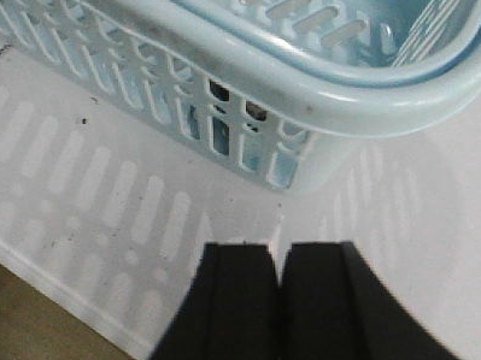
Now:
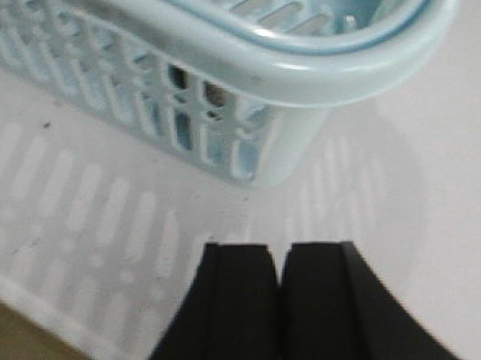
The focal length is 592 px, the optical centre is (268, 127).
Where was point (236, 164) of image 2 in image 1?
[274, 173]
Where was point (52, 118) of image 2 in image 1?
[89, 114]
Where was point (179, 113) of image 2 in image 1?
[217, 121]
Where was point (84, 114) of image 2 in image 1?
[119, 113]
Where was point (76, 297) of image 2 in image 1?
[106, 296]
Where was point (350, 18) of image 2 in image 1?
[387, 28]
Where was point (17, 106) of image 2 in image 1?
[54, 102]
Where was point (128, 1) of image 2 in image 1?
[181, 25]
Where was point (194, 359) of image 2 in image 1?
on the gripper
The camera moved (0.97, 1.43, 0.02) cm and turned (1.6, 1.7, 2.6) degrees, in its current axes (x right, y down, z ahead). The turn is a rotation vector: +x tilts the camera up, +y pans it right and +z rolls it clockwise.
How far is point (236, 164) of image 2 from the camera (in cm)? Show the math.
In image 1: (274, 173)
Lens distortion: small
With the camera's turn undone = (274, 173) rotated by (-1.6, -1.7, -2.6) degrees = (259, 190)
Shift in y = 190 - 164 = 26 px
Pixels from centre = 190 - 127 = 63 px
Depth = (focal length * move down - pixels from centre * move ahead) / shift = (592 * 1.43 - 63 * 0.02) / 26 = (846.56 - 1.26) / 26 = 845.3 / 26 = 32.5 cm
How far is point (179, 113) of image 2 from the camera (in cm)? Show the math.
In image 1: (217, 121)
Lens distortion: small
With the camera's turn undone = (217, 121) rotated by (-1.6, -1.7, -2.6) degrees = (199, 140)
Shift in y = 140 - 113 = 27 px
Pixels from centre = 140 - 127 = 13 px
Depth = (focal length * move down - pixels from centre * move ahead) / shift = (592 * 1.43 - 13 * 0.02) / 27 = (846.56 - 0.26) / 27 = 846.3 / 27 = 31.3 cm
